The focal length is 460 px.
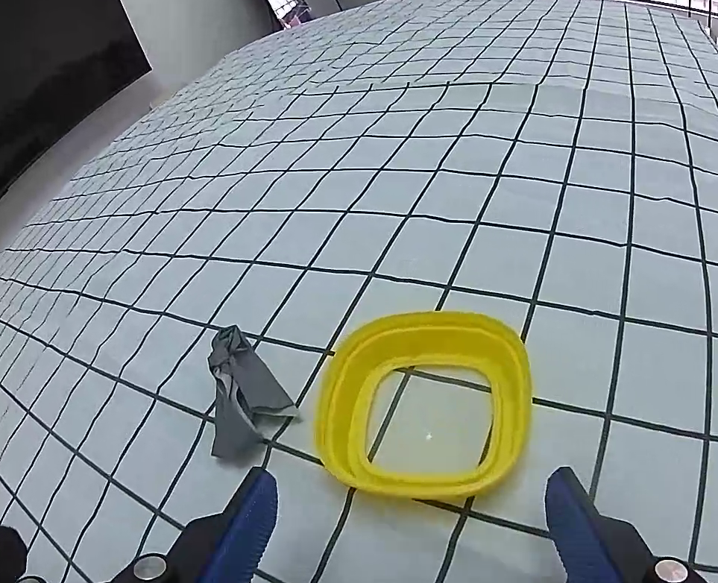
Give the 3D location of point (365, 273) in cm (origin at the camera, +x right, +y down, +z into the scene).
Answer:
(0.3, -0.9, 22.6)

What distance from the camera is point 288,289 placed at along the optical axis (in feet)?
0.773

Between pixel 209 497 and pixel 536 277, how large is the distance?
0.168 metres

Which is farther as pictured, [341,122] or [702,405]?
[341,122]

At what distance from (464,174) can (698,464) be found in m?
0.205

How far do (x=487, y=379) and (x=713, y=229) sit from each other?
0.501ft

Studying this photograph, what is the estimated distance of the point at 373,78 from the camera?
44.4 cm

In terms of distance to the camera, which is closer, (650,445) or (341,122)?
(650,445)

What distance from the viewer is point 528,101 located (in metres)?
0.323

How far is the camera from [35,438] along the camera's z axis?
221mm

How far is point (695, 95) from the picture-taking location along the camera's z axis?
29.3 centimetres

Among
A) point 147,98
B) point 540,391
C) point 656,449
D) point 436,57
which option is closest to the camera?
point 656,449

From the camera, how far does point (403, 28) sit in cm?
59.1

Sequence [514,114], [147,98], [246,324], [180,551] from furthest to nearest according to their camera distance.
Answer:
1. [147,98]
2. [514,114]
3. [246,324]
4. [180,551]

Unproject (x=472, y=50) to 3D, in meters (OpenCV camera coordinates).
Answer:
(0.115, -0.273, 0.450)

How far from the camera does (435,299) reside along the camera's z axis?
0.660ft

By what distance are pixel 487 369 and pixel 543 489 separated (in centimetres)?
5.1

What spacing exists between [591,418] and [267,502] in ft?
0.367

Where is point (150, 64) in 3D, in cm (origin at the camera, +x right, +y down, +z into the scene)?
(-78.3, -87.0, 143.8)

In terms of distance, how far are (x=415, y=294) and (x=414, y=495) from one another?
0.095m

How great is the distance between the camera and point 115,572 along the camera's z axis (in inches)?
5.82

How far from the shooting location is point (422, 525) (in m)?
0.133

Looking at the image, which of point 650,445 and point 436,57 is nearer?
point 650,445
